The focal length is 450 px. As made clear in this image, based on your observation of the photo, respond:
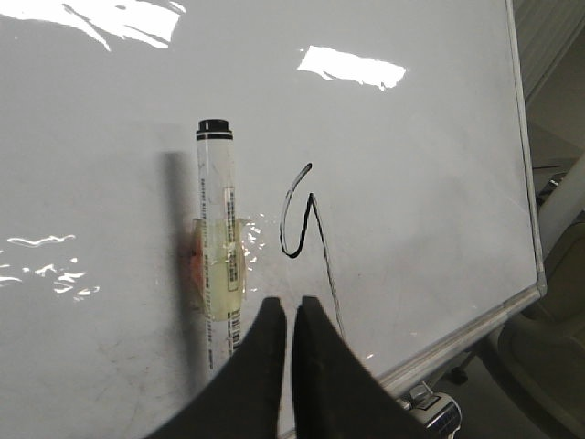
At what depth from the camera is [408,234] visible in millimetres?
359

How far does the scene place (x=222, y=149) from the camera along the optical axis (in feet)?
0.634

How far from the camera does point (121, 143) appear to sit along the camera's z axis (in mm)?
188

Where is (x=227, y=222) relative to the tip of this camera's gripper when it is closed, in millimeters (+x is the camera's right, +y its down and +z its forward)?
(-27, -24, 74)

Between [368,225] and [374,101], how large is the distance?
9.3 centimetres

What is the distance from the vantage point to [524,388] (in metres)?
1.202

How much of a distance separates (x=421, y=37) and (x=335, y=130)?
166mm

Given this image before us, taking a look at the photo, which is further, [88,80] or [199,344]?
[199,344]

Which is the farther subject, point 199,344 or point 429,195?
point 429,195

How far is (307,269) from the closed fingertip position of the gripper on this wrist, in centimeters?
15.0

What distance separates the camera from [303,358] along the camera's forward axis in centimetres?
9.0

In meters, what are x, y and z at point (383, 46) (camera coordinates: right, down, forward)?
(0.070, -0.120, 0.351)

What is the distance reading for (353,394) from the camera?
7.2 centimetres

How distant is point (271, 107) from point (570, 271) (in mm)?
1031

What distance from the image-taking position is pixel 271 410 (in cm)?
6.8

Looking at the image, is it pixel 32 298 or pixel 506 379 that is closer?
pixel 32 298

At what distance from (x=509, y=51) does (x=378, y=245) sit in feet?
1.338

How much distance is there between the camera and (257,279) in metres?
0.236

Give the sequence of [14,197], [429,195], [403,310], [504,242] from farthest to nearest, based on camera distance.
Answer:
[504,242]
[429,195]
[403,310]
[14,197]

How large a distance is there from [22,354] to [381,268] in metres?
0.231

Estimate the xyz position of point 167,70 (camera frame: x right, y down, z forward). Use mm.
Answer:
(-57, -60, 207)

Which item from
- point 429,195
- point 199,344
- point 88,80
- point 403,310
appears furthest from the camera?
point 429,195

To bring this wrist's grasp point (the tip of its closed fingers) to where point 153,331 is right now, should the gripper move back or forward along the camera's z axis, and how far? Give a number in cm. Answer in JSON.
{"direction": "forward", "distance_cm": 7.2}

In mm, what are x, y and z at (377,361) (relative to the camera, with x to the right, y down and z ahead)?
(58, 111, 313)

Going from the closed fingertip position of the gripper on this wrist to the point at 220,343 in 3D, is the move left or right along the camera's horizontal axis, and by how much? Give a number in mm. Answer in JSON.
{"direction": "left", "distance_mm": 30}

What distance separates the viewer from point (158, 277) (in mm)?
193

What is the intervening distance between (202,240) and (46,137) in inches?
2.77
